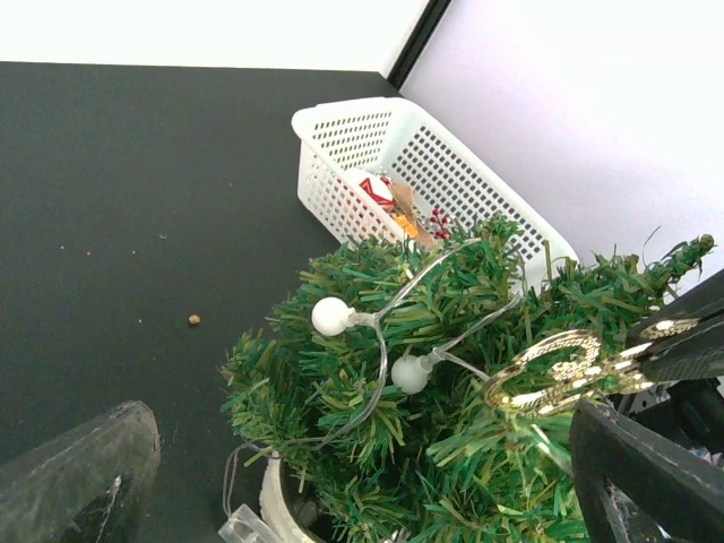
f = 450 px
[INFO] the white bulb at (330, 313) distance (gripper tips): 0.084 m.
